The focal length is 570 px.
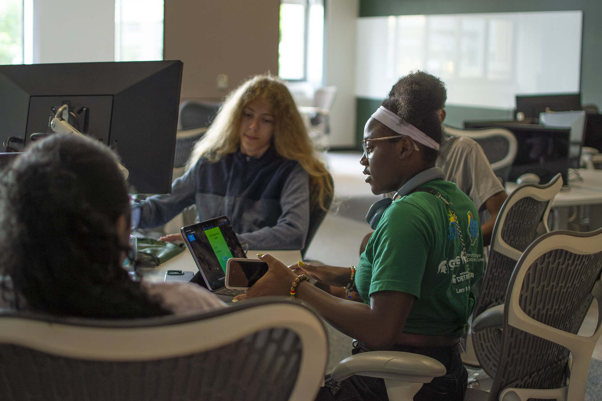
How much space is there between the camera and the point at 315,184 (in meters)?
2.12

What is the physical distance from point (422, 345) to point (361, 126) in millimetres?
8719

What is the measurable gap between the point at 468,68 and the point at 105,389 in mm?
7841

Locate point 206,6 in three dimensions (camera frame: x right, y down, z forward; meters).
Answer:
(-0.65, -1.33, 3.91)

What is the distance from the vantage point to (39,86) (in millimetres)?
1563

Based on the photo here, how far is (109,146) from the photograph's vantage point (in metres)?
1.51

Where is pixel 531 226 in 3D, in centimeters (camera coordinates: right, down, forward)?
(78, 9, 193)

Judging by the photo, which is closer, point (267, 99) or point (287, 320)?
point (287, 320)

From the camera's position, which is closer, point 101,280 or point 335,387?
point 101,280

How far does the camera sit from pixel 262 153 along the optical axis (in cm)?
216

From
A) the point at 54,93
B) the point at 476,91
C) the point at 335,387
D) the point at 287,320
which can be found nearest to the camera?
the point at 287,320

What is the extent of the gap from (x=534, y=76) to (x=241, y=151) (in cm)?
579

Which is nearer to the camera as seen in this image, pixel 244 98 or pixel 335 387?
pixel 335 387

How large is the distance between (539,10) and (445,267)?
661cm

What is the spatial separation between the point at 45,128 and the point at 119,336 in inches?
45.6

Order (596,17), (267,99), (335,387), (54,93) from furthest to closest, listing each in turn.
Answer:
1. (596,17)
2. (267,99)
3. (54,93)
4. (335,387)

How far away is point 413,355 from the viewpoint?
1085 mm

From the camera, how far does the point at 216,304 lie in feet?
2.54

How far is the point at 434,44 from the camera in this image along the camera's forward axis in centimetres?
820

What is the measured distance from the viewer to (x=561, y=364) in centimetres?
122

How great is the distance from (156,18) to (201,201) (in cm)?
677

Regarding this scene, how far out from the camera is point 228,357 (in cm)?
62

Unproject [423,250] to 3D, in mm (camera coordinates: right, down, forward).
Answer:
(241, 98, 1126)
